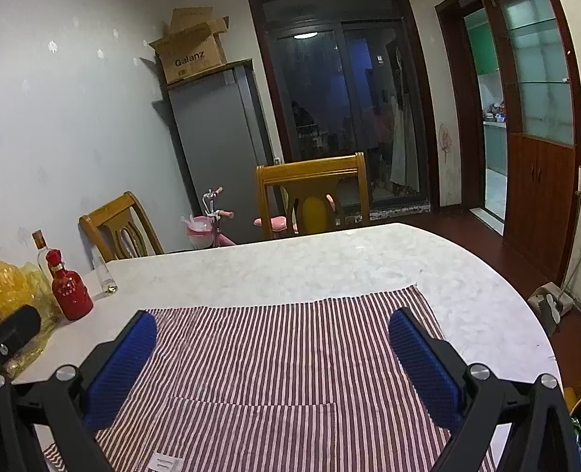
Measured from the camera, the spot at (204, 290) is 2.2 feet away.
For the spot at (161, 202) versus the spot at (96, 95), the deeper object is the spot at (161, 202).
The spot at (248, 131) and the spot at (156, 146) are 2.1 feet apart.
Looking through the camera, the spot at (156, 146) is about 5.4 feet away.
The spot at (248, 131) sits 5.9 feet from the camera.
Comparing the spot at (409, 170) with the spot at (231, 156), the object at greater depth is the spot at (409, 170).
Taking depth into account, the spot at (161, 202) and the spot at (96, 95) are 2.6 feet apart.
